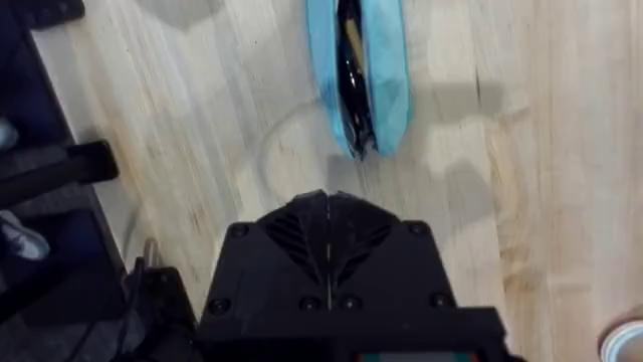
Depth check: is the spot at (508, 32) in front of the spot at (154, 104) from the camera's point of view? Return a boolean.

True

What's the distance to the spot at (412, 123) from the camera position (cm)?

37.7 cm.

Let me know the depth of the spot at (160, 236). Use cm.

44.5 cm.

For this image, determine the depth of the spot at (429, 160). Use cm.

38.6 cm.

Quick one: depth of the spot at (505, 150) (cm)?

37.5 cm.

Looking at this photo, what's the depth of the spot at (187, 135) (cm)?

40.7 cm.

